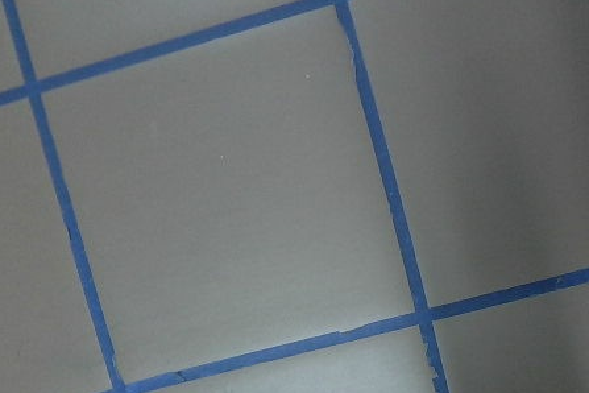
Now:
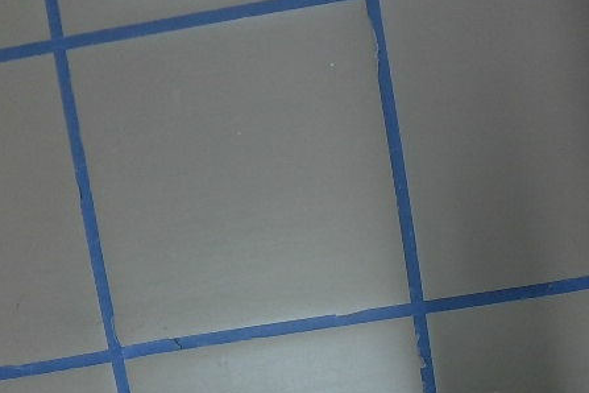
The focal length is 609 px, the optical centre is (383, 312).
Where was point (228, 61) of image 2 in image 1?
[203, 83]
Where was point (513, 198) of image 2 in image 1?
[510, 192]
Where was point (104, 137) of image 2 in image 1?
[88, 175]
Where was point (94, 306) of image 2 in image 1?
[94, 346]
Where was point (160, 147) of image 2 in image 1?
[144, 178]
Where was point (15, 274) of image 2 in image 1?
[13, 322]
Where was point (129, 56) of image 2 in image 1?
[104, 90]
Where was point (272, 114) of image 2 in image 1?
[253, 132]
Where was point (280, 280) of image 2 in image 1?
[278, 301]
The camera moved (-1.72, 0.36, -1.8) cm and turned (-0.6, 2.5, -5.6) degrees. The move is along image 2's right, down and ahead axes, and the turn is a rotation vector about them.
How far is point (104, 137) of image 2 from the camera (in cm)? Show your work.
Same point in image 1: (88, 175)
Lens distortion: small
Without the rotation = (88, 175) rotated by (0.6, -2.5, 5.6) degrees = (69, 135)
Shift in x = 69 - 104 = -35 px
Pixels from centre = 69 - 383 = -314 px
Depth = (focal length * move right - pixels from centre * move ahead) / shift = (609 * (-1.72) - (-314) * (-1.8)) / (-35) = (-1047.48 - 565.2) / (-35) = -1612.68 / (-35) = 46.1 cm
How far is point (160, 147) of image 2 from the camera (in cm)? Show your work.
Same point in image 1: (144, 178)
Lens distortion: small
Without the rotation = (144, 178) rotated by (0.6, -2.5, 5.6) degrees = (127, 144)
Shift in x = 127 - 160 = -33 px
Pixels from centre = 127 - 383 = -256 px
Depth = (focal length * move right - pixels from centre * move ahead) / shift = (609 * (-1.72) - (-256) * (-1.8)) / (-33) = (-1047.48 - 460.8) / (-33) = -1508.28 / (-33) = 45.7 cm
